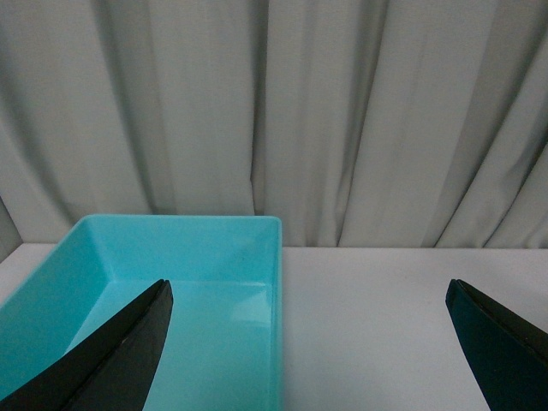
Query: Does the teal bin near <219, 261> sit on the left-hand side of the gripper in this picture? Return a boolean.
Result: true
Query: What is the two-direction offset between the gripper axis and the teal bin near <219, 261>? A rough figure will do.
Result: 8 cm to the left, then 21 cm down
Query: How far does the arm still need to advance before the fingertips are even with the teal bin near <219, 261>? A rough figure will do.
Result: 27 cm
